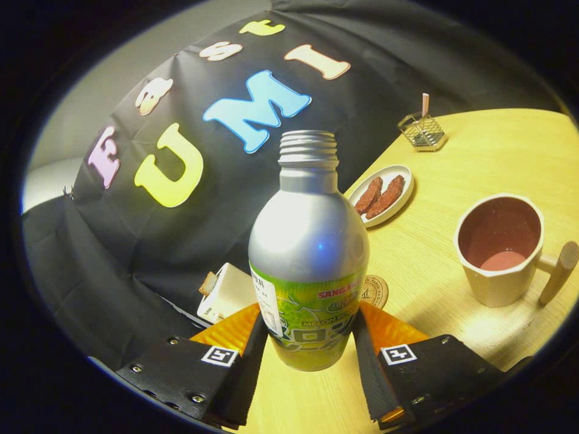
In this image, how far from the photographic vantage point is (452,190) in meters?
0.286

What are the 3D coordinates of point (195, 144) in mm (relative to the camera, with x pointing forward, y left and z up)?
(645, 362, 315)

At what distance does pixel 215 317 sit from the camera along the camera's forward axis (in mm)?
394

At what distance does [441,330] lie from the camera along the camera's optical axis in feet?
0.450

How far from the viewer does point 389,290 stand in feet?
0.834

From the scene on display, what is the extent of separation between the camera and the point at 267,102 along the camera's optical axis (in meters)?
0.634

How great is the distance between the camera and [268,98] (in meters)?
0.630

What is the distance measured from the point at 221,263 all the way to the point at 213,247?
8.3cm

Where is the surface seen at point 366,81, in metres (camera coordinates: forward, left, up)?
(0.622, -0.310, 0.695)

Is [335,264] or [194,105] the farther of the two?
[194,105]

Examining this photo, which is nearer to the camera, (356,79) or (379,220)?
(379,220)

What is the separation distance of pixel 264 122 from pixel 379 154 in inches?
18.70

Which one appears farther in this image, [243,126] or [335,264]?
[243,126]

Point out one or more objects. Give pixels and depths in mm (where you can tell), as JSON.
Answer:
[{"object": "wooden table", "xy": [487, 151]}, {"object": "cream cup", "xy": [502, 249]}, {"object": "round brown coaster", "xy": [376, 290], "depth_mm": 274}, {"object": "silver bottle", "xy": [308, 241], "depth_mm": 79}, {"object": "white oval plate", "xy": [383, 194], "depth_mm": 448}, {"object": "white toaster-like box", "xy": [227, 293], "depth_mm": 419}]

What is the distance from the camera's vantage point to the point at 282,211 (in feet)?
0.282

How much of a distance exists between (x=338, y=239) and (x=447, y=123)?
0.753 meters

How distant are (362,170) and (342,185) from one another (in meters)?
0.114

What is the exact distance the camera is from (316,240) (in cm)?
7.9
